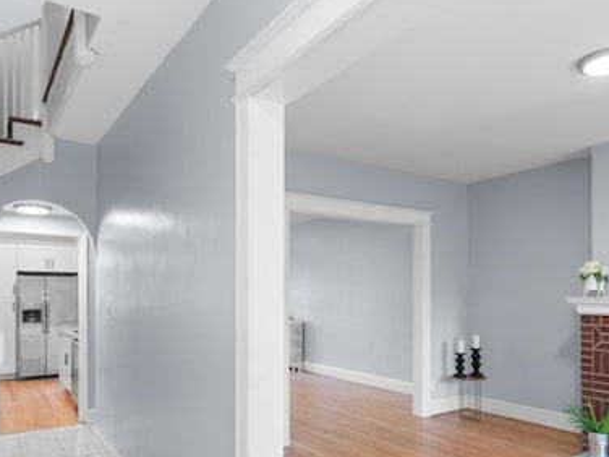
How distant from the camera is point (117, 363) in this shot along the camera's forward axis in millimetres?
3711

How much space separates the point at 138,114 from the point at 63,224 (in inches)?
173

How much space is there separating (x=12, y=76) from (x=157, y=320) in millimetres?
3189

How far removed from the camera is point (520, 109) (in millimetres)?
3279

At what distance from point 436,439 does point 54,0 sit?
4030 millimetres

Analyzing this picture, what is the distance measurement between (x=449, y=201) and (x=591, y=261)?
1.74 meters

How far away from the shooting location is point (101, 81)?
3157 millimetres

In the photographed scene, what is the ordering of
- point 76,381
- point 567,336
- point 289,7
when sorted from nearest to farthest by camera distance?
point 289,7
point 567,336
point 76,381

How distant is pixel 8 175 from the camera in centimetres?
412

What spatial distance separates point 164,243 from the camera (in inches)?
109

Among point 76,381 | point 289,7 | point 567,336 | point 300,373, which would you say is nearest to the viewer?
point 289,7

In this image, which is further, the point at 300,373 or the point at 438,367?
the point at 300,373

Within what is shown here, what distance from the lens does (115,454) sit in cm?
358

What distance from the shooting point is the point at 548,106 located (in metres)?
3.21

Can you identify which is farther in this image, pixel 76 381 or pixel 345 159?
pixel 76 381

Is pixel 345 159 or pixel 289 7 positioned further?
pixel 345 159

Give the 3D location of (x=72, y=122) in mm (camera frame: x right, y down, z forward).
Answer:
(-1711, -775, 3869)

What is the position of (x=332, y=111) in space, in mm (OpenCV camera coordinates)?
(203, -791, 3430)

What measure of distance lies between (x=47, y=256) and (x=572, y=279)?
23.9ft

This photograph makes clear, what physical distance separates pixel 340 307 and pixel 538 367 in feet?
10.4

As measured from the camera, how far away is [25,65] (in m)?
4.67

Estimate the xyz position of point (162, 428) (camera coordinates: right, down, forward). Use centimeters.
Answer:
(-77, 110, 270)

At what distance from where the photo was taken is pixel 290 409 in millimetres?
5352
